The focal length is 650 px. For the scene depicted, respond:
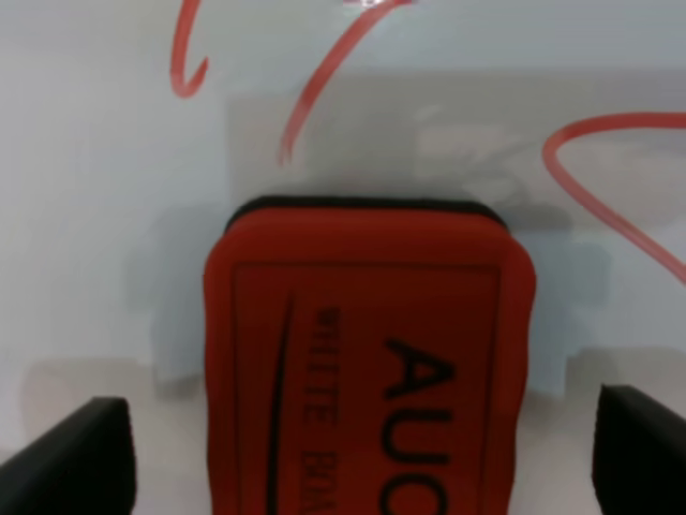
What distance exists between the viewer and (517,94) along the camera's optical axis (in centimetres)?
12.7

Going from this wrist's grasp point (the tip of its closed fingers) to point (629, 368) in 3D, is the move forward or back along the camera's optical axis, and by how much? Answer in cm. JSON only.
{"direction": "forward", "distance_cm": 2.4}

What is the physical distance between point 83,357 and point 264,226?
5.6 cm

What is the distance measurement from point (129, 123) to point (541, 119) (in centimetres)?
8.0

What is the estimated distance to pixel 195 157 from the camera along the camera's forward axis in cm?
13.0

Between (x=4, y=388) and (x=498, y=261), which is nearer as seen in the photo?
(x=498, y=261)

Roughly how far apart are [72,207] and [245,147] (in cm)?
3.7

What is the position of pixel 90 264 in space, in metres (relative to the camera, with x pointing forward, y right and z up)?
(0.135, -0.052, -0.001)

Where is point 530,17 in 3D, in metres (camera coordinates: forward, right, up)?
(0.123, 0.035, 0.045)

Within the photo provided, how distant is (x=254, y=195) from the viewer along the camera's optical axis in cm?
13.2

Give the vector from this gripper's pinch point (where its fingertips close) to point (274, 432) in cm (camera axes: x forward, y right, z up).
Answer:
(0.3, -1.6, -0.3)

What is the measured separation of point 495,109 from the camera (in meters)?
0.128

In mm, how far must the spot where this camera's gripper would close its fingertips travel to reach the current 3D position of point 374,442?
6

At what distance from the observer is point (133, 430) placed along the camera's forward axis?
0.147m

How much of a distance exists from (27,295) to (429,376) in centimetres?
8.4

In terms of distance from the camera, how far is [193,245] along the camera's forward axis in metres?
0.135

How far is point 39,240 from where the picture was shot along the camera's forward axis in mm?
134

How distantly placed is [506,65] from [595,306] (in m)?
0.054

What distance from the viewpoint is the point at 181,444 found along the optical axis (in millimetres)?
148

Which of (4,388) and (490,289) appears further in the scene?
(4,388)

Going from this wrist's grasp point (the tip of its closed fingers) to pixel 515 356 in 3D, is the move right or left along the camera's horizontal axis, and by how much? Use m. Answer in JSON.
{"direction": "right", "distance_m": 0.028}

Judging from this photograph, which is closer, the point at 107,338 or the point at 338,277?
the point at 338,277

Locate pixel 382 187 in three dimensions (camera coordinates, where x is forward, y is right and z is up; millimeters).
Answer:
(132, 7, 15)

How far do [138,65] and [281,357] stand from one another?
0.061 metres

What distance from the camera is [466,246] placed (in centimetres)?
11.5
